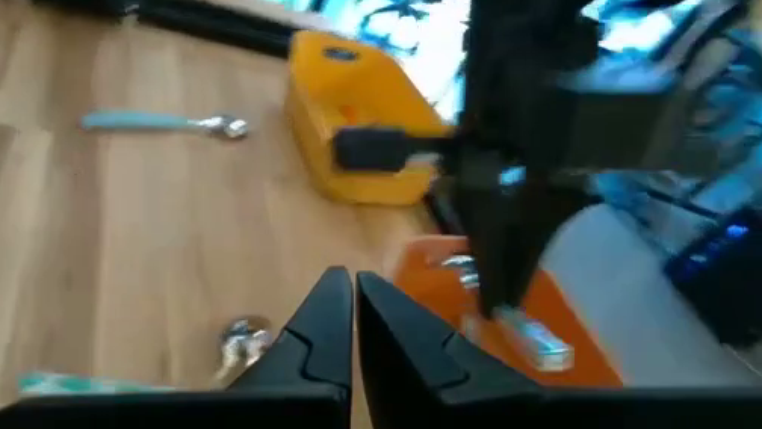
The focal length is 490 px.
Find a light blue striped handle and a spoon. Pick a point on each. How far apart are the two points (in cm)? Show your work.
Light blue striped handle: pixel (102, 120), depth ≈ 42.5 cm
Spoon: pixel (223, 126), depth ≈ 48.9 cm
Offset in the image plane ≈ 9.4 cm
Depth offset = 48.9 − 42.5 = 6.4 cm
Straight-line distance = √(offset in the image plane² + depth offset²) = √(9.4² + 6.4²) = 11.4 cm
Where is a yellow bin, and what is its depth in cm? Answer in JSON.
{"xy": [350, 85], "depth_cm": 60.4}
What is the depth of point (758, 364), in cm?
222.1
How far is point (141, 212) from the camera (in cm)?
37.5
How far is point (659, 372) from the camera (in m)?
1.917
